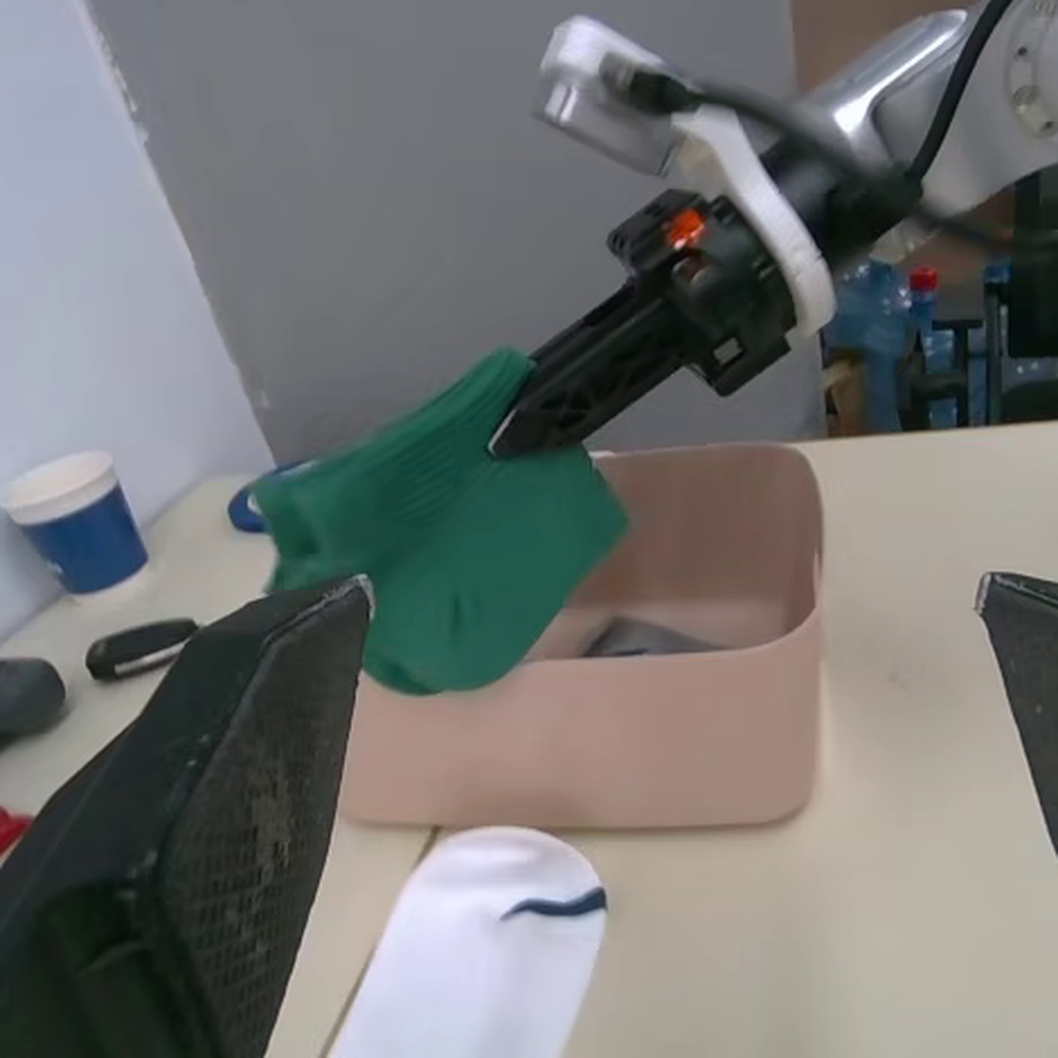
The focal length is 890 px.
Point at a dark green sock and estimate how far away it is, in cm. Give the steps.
Pixel: (476, 545)
Edges: (381, 431), (512, 665)
Span in pixels = sqrt((512 - 381)**2 + (665 - 431)**2) = 268 px
Physical span ~ 8.9 cm
Distance = focal length * physical span / span in pixels = 890 * 8.9 / 268 = 29.6 cm
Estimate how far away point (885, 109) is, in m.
0.283
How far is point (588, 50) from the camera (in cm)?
23.4
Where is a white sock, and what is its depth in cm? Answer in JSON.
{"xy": [480, 966], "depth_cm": 32.1}
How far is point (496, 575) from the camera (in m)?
0.297
